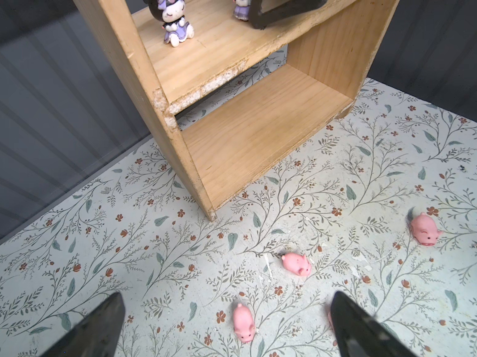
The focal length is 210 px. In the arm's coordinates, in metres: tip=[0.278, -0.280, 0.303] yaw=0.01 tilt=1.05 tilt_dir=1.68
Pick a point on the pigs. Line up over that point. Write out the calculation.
Pigs: pixel (295, 263)
Where the gripper would land: (253, 323)
Offset right in the picture ~ 0.076 m
Offset up in the picture ~ 0.078 m
Picture right, in the arm's axes = (cos(yaw), sin(yaw)) = (cos(0.01), sin(0.01)) = (1.000, 0.010)
Picture up, in the arm's axes = (-sin(yaw), cos(yaw)) = (-0.010, 1.000)
Move = offset right * picture right + offset up * picture up = 0.076 * (1.000, 0.010) + 0.078 * (-0.010, 1.000) = (0.075, 0.079) m
Goal = tip + move = (0.278, -0.280) + (0.075, 0.079) = (0.353, -0.201) m
Distance to move = sqrt(0.075**2 + 0.079**2) = 0.109 m
Already lined up (within 0.02 m)? 0.109 >= 0.02, so no
